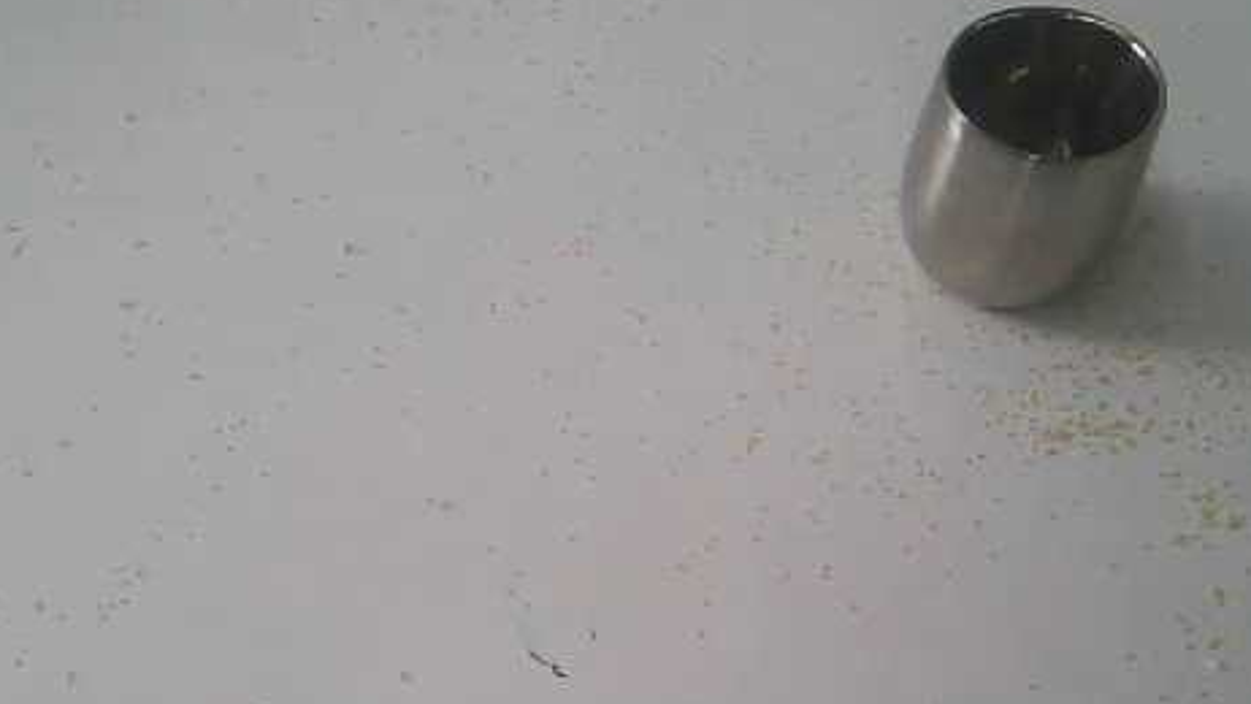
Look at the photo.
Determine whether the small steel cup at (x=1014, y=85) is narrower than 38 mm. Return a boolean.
false
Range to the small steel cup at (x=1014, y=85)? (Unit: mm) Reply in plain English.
Roughly 440 mm from the viewpoint.
